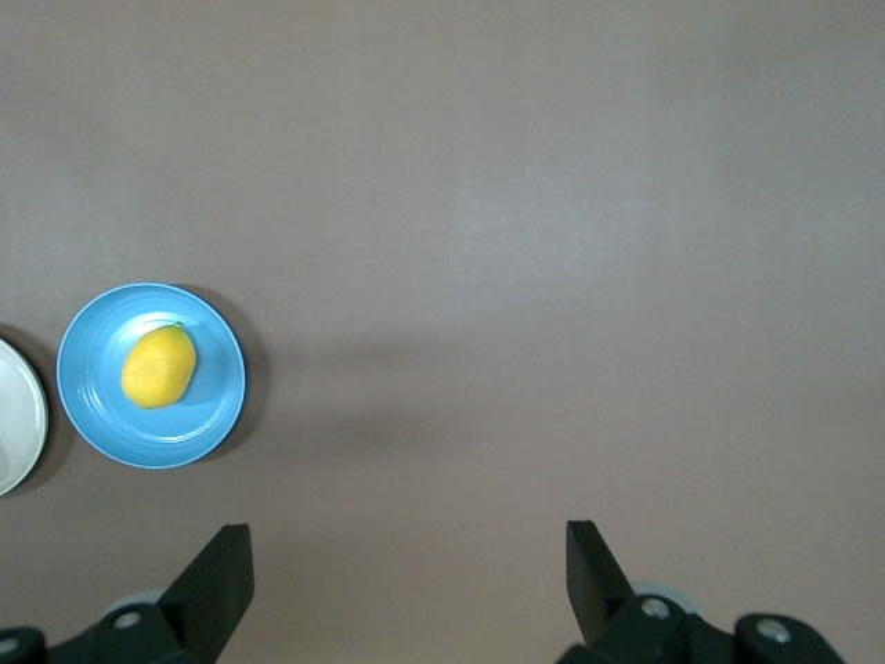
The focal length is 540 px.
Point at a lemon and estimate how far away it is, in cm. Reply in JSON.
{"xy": [161, 360], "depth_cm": 51.8}
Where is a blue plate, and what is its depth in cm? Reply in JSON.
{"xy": [170, 436], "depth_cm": 57.4}
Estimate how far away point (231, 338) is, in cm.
55.4
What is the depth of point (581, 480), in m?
0.589
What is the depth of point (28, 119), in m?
0.558
